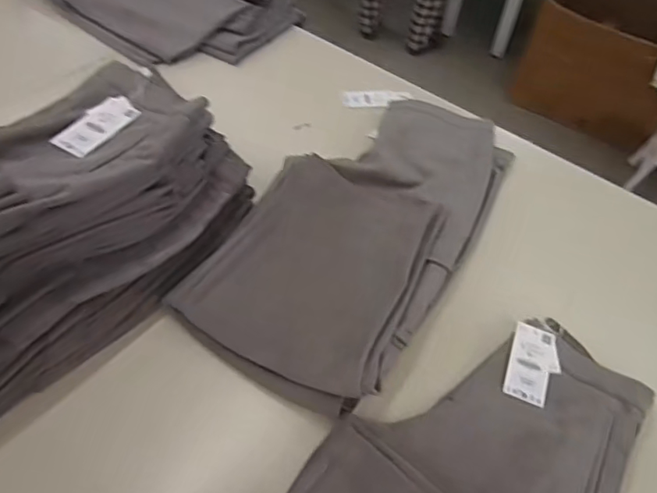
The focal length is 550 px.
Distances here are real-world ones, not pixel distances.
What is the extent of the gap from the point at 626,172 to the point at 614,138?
140 mm

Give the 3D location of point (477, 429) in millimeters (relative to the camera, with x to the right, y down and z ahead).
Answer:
(189, 233, 700)

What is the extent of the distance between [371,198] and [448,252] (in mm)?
161

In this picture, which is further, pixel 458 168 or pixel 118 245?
pixel 458 168

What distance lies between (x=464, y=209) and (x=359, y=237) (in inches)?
7.46

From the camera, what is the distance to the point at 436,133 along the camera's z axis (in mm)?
1008

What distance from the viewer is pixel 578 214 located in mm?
1047

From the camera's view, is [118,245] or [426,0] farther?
[426,0]

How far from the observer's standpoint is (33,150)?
2.374ft

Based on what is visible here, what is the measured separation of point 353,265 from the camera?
82.6 centimetres

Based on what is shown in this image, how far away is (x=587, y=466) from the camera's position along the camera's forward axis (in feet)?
2.199

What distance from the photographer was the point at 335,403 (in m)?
0.699

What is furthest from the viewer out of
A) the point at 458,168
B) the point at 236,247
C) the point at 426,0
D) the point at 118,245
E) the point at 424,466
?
the point at 426,0

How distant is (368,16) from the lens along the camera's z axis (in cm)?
258.0

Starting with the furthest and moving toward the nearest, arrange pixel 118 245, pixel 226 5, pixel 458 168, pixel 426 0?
1. pixel 426 0
2. pixel 226 5
3. pixel 458 168
4. pixel 118 245

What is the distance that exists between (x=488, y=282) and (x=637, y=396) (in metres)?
0.278

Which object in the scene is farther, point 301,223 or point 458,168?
point 458,168

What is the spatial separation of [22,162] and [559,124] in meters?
2.346

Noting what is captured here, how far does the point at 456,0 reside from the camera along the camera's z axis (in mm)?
2549

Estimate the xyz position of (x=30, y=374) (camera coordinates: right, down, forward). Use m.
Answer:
(-0.370, 0.158, 0.684)

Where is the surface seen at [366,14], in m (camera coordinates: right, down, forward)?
(0.177, -1.083, 2.570)

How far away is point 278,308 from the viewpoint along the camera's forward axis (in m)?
0.770

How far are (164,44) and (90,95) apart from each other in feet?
1.559
